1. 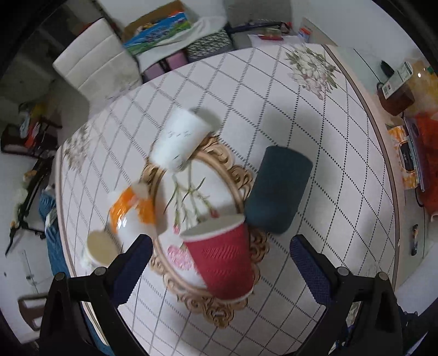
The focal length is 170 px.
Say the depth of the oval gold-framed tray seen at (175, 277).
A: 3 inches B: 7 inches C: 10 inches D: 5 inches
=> C
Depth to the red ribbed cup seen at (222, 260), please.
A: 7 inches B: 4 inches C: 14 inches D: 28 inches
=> A
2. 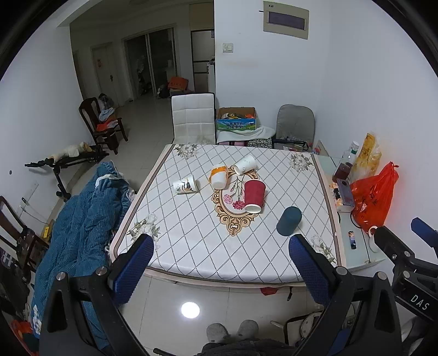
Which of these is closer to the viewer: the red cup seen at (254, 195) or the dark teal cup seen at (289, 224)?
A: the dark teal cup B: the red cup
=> A
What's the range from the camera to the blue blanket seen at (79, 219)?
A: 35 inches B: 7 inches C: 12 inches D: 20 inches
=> A
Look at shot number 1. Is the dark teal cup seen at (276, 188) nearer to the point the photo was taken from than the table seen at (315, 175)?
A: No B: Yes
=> B
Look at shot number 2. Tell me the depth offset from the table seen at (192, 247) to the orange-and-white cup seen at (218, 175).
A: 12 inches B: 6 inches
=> B
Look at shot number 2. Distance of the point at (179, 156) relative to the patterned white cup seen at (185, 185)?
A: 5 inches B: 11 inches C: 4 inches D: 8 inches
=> B
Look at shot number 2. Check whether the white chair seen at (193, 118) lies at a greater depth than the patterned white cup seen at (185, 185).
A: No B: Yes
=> B
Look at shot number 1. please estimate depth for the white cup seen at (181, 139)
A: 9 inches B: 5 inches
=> A
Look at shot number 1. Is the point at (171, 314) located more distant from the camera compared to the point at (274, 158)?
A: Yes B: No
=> A
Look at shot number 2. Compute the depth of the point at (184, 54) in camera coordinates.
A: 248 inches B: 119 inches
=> B
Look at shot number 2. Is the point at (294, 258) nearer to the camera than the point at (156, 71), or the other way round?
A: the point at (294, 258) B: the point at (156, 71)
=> A
